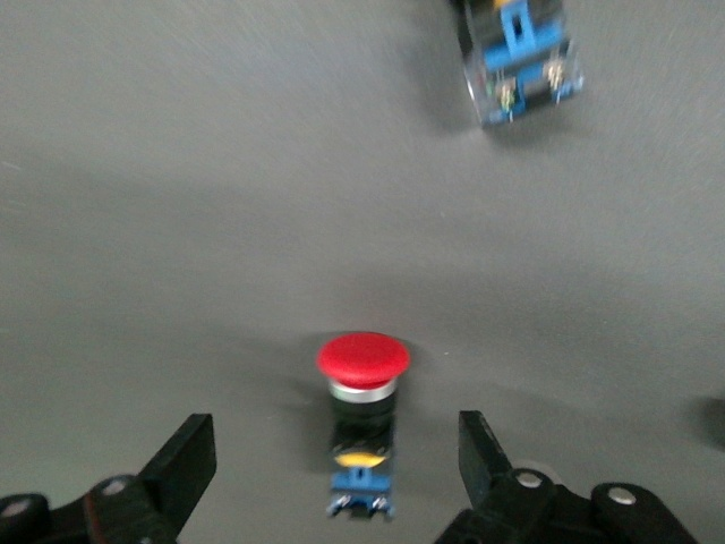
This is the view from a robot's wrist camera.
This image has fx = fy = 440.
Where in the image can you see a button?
(364, 414)
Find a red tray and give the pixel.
I can't see the red tray here.
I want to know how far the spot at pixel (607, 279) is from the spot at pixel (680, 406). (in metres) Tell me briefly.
About 0.075 meters.
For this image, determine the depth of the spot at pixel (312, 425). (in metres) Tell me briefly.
0.229 meters from the camera.
